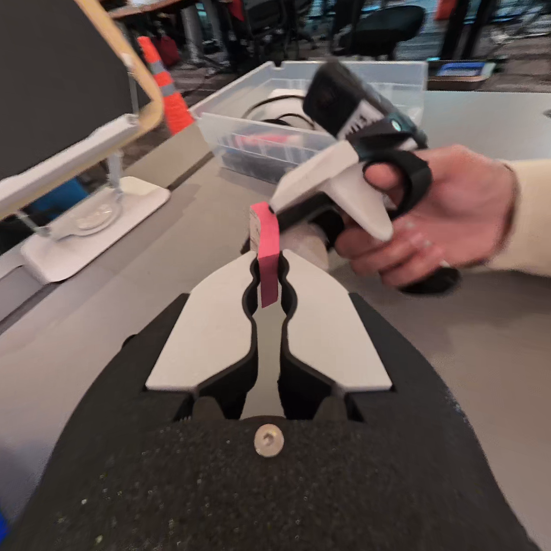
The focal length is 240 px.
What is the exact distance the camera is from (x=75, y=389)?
24.9cm

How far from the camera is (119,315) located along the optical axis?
295 millimetres

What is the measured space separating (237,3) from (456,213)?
3.09 meters

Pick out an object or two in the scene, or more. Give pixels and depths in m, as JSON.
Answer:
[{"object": "tabletop", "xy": [453, 342], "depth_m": 0.218}, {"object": "pink block", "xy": [267, 257], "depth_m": 0.114}]

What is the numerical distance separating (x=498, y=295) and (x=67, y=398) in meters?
0.44

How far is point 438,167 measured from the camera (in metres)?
0.16

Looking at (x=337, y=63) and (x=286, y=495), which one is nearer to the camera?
(x=286, y=495)

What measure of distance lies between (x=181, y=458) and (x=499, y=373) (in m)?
0.25

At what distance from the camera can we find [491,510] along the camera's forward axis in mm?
45

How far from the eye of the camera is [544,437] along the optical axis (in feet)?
0.57

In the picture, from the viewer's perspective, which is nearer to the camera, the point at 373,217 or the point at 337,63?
the point at 373,217

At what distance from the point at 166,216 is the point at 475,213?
39.6 cm

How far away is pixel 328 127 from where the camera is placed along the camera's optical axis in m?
0.22

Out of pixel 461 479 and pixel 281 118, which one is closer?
pixel 461 479

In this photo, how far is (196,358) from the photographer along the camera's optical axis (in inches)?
2.75

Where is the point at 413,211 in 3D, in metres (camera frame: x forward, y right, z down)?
(0.191, 0.108, -0.050)

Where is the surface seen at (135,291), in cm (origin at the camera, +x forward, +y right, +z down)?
(31.3, -18.2, 2.0)

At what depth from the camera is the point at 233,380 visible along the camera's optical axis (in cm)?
6.8
